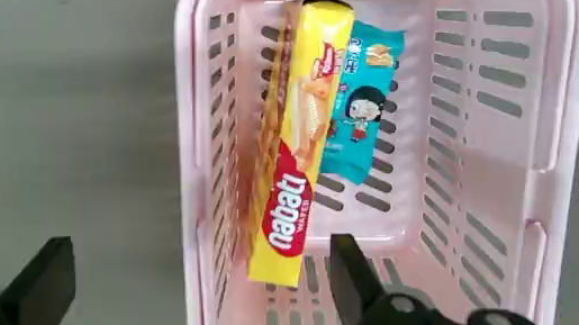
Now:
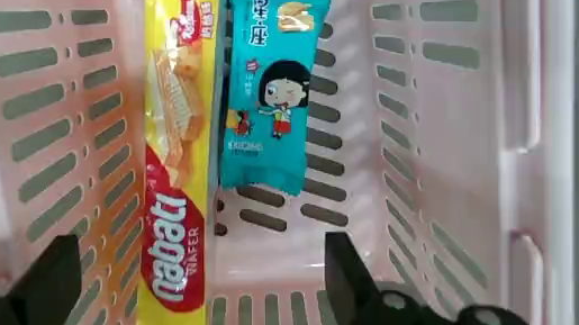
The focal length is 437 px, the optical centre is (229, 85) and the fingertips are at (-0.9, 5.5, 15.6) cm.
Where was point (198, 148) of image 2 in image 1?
[318, 146]
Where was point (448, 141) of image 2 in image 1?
[489, 159]
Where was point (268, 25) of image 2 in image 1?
[359, 59]
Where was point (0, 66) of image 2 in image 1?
[211, 82]
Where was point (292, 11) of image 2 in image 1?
[378, 51]
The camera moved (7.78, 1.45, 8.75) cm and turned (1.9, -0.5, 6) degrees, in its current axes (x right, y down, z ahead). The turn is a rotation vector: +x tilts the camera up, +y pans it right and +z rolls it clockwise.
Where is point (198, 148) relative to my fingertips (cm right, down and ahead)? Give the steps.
Match in image 1: (318, 146)
Lens distortion: small
Without the rotation = (318, 146) rotated by (-1.9, 0.5, -6) degrees = (329, 151)
Shift in x = 329 - 198 = 131 px
Pixels from centre = 329 - 229 = 100 px
Depth = (focal length * move right - pixels from centre * move ahead) / shift = (437 * 7.78 - 100 * 8.75) / 131 = (3399.86 - 875) / 131 = 2524.86 / 131 = 19.3 cm
Right of the camera = (x - centre x) * depth / focal length = (198 - 229) * 19.3 / 437 = -1.4 cm
Down from the camera = (y - centre y) * depth / focal length = (148 - 85) * 19.3 / 437 = 2.8 cm
From the fingertips = (right, down, depth) - fingertips = (-1.4, 2.8, 19.3) - (-0.9, 5.5, 15.6) = (-0.5, -2.7, 3.7) cm
Between the fingers? no
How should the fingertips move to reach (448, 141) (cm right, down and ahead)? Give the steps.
Match in image 1: (489, 159)
Lens distortion: small
Without the rotation = (489, 159) rotated by (-1.9, 0.5, -6) degrees = (503, 146)
Shift in x = 503 - 448 = 55 px
Pixels from centre = 503 - 229 = 274 px
Depth = (focal length * move right - pixels from centre * move ahead) / shift = (437 * 7.78 - 274 * 8.75) / 55 = (3399.86 - 2397.5) / 55 = 1002.36 / 55 = 18.2 cm
Right of the camera = (x - centre x) * depth / focal length = (448 - 229) * 18.2 / 437 = 9.1 cm
Down from the camera = (y - centre y) * depth / focal length = (141 - 85) * 18.2 / 437 = 2.3 cm
From the fingertips = (right, down, depth) - fingertips = (9.1, 2.3, 18.2) - (-0.9, 5.5, 15.6) = (10.0, -3.2, 2.6) cm
Between the fingers? no
